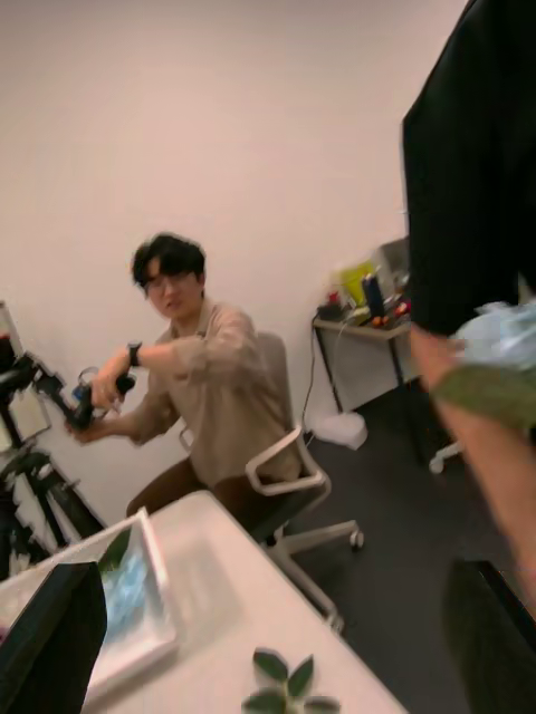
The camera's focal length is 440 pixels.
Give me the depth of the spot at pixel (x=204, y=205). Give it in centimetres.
That's 229.0 cm.

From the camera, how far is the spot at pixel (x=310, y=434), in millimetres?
2767 mm from the camera.

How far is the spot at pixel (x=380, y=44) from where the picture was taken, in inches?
It's 98.4 in away.

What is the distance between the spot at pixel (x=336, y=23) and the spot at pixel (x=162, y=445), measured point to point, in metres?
Approximately 2.527 m.

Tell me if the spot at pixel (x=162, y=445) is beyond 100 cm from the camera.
yep

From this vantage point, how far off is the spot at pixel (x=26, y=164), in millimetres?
Depth: 1984 mm.

